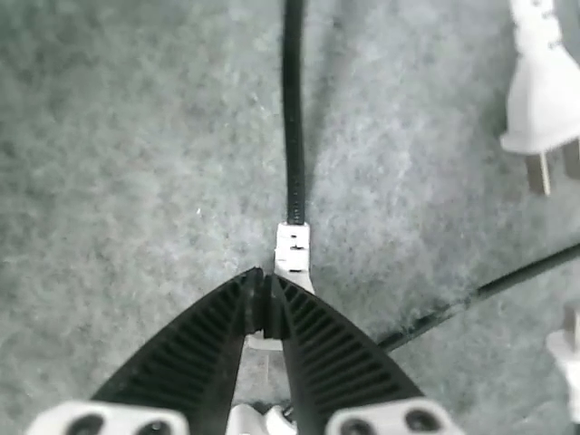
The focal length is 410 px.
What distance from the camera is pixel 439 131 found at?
0.390 ft

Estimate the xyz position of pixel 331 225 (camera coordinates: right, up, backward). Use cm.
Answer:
(1.0, -0.2, -12.5)

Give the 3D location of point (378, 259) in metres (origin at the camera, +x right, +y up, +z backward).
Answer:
(0.025, -0.013, -0.130)

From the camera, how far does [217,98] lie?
0.365ft

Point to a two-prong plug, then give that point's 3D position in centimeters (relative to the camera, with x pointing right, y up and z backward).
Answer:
(291, 248), at (-0.2, -1.0, -12.6)

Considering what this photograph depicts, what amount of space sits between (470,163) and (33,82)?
12.3 cm

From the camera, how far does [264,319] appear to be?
0.387ft

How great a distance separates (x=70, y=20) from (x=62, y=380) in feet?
0.356

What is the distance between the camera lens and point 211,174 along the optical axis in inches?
4.61

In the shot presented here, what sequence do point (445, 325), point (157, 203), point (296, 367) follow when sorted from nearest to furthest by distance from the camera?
point (296, 367)
point (157, 203)
point (445, 325)

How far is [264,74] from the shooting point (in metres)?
0.110

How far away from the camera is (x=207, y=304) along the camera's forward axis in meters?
0.104

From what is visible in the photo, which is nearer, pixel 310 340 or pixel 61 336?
pixel 310 340

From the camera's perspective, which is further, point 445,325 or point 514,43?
point 445,325

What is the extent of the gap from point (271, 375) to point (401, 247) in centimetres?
6.2

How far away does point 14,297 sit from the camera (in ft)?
0.404

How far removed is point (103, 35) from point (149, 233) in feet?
0.176

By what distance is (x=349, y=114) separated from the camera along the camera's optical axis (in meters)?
0.115
